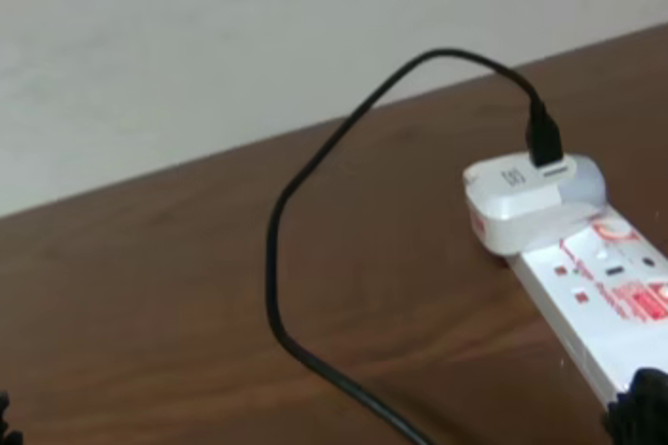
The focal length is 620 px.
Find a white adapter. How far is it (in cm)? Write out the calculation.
Location: (632, 318)
Endpoints: (552, 326), (645, 242)
Size in pixels = √((645 - 552)² + (326 - 242)²) = 125 px
Real size ≈ 5.9 cm
Distance from the camera = focal length × real size / size in pixels = 620 × 5.9 / 125 = 29.3 cm
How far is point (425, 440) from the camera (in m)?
0.271
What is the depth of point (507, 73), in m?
0.555
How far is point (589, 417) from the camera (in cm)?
25.9
